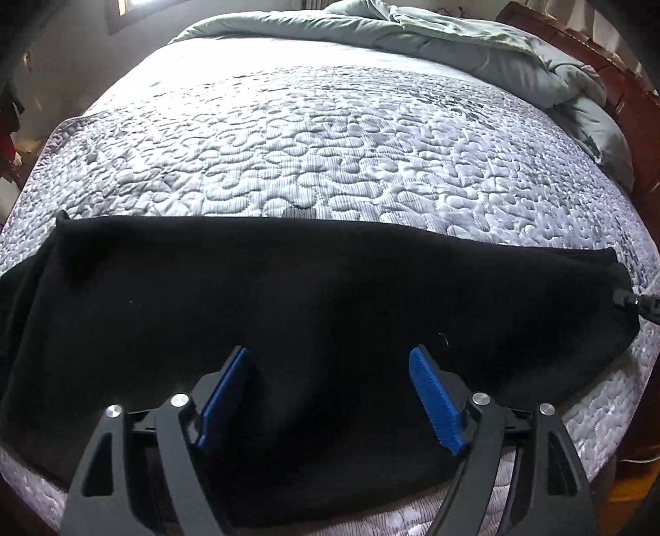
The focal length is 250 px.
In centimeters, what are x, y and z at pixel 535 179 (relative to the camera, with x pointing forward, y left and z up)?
(22.9, -27.0, 13.3)

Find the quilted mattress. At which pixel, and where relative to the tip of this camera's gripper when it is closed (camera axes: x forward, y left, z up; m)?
[330, 149], offset (0.079, -0.001, 0.155)

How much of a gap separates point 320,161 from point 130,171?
20.7cm

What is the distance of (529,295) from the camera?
133 millimetres

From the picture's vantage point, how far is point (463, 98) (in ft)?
1.150

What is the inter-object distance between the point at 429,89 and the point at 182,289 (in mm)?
512

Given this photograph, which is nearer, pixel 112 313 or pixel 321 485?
pixel 321 485

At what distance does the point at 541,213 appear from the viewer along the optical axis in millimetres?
200

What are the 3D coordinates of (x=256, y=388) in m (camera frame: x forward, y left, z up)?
(0.108, 0.034, -0.051)

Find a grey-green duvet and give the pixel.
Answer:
[474,45]

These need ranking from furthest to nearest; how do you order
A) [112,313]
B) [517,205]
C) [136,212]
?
[517,205] > [136,212] > [112,313]

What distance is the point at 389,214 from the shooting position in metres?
0.179

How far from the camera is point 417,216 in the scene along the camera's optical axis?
180 mm

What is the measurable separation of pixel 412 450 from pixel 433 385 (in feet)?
0.149

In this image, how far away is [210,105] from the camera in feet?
0.888

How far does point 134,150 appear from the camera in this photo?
0.211 metres

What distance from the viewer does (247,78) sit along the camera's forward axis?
0.350 metres

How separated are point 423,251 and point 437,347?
5.6 centimetres

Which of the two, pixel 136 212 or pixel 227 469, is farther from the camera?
pixel 136 212
